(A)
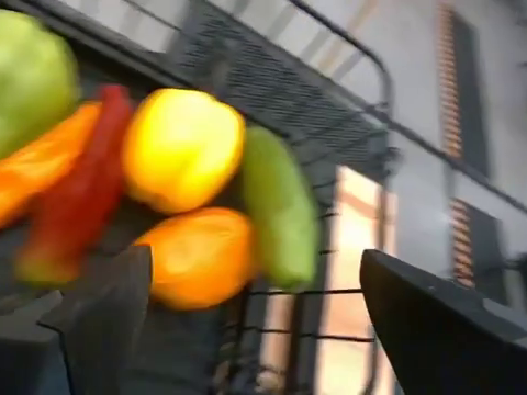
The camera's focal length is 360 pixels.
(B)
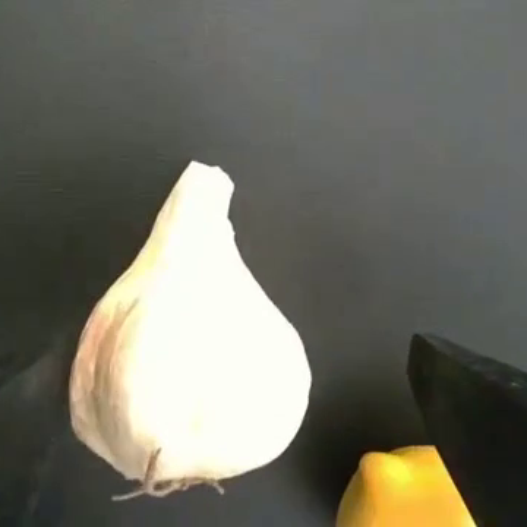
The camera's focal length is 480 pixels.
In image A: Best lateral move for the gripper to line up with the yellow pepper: left.
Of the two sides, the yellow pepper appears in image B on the right.
